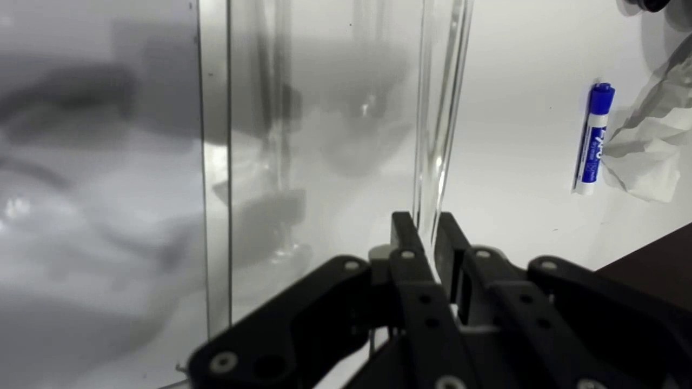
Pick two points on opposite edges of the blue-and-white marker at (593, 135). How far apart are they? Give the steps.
Actual size ≈ 11.8 cm
Edge pixels: (581, 193), (604, 82)
Size in pixels = √((604 − 581)² + (193 − 82)²) = 113 px
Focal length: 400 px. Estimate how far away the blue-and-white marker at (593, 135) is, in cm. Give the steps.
Distance = focal length × actual size ÷ size in pixels = 400 × 11.8 ÷ 113 = 41.8 cm
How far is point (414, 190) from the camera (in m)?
0.292
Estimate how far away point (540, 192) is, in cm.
39.9
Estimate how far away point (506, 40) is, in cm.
29.1
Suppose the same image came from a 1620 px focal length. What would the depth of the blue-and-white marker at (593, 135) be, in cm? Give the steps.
Distance = focal length × actual size ÷ size in pixels = 1620 × 11.8 ÷ 113 = 169.2 cm
